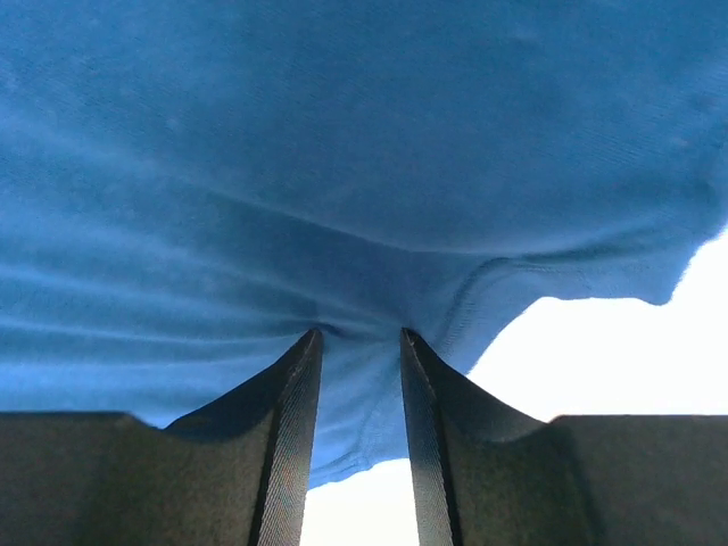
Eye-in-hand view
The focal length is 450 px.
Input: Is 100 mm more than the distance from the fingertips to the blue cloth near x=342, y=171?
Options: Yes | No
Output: Yes
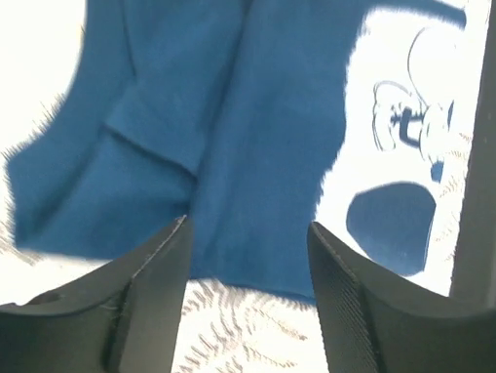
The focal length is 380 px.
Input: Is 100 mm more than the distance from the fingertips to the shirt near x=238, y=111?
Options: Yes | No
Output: Yes
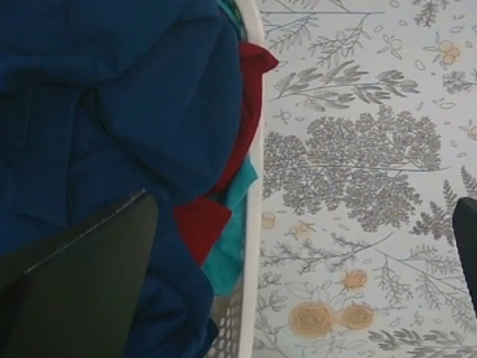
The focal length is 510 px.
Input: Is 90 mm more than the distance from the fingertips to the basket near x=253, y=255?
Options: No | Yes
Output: No
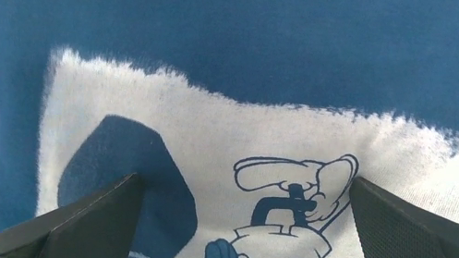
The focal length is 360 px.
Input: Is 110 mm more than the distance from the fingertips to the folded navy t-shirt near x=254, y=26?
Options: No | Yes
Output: Yes
